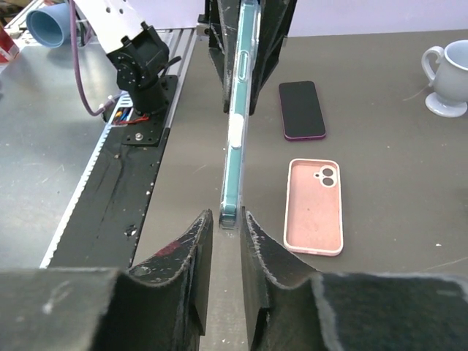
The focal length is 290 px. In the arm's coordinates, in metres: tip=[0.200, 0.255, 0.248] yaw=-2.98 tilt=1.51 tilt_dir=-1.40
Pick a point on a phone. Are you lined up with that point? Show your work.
Phone: pixel (312, 219)
Going straight down, the gripper lands at: (226, 216)
Gap right in the image ≈ 0.101 m
Gap up in the image ≈ 0.117 m
Image right, in the arm's axes = (cos(yaw), sin(yaw)) = (cos(-2.98), sin(-2.98)) = (-0.987, -0.161)
Image up, in the arm's axes = (-sin(yaw), cos(yaw)) = (0.161, -0.987)
Move = gap right * image right + gap up * image up = 0.101 * (-0.987, -0.161) + 0.117 * (0.161, -0.987) = (-0.081, -0.132) m
Goal = tip + move = (0.200, 0.255) + (-0.081, -0.132) = (0.119, 0.123) m
Distance to move = sqrt((-0.081)^2 + (-0.132)^2) = 0.155 m
Lined up (within 0.02 m)? 0.155 >= 0.02, so no
